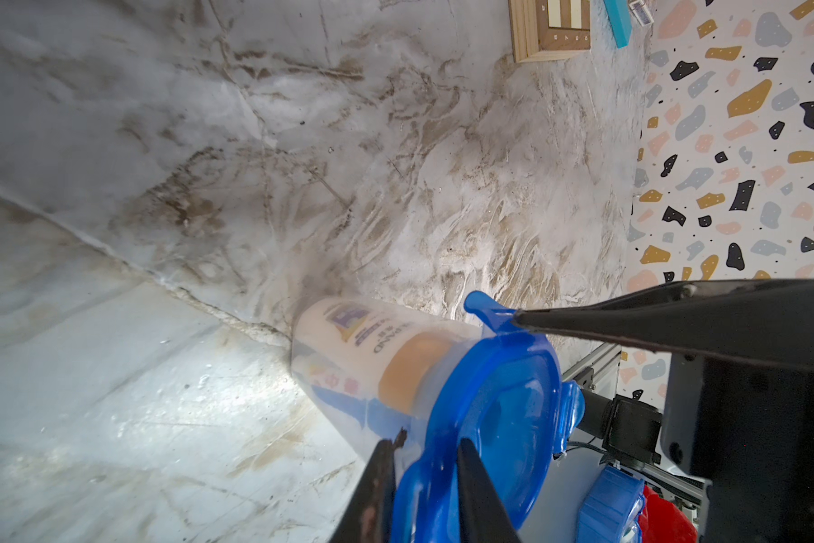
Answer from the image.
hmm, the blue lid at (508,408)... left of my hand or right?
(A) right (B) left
A
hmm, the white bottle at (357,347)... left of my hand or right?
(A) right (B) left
B
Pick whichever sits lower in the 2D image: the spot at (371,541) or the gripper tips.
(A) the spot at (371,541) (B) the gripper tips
A
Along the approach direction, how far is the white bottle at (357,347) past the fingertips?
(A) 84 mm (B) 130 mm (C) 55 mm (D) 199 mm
C
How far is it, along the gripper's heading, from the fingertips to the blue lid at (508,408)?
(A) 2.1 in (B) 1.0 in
B
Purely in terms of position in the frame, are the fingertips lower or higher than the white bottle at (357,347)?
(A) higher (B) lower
B
